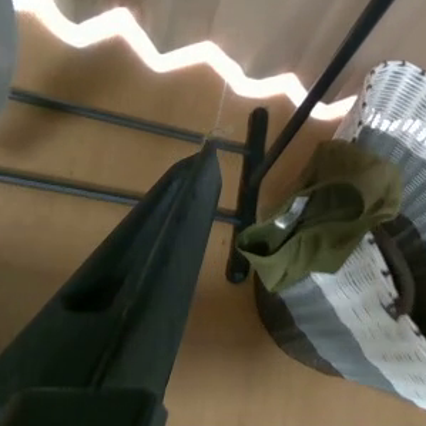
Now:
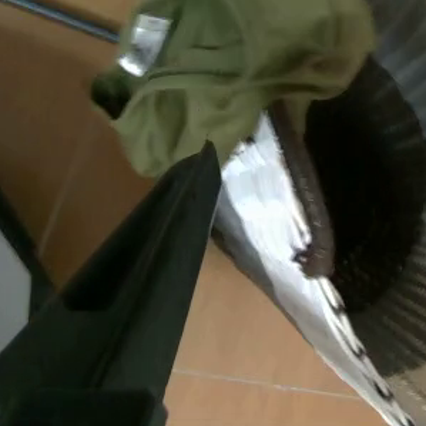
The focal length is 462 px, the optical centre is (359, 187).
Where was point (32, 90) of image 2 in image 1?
hidden
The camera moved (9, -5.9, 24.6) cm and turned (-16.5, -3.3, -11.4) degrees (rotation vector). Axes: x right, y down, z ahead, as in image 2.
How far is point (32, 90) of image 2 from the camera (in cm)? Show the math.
In image 1: hidden, so can't triangulate
Estimated depth ≈ 56.5 cm
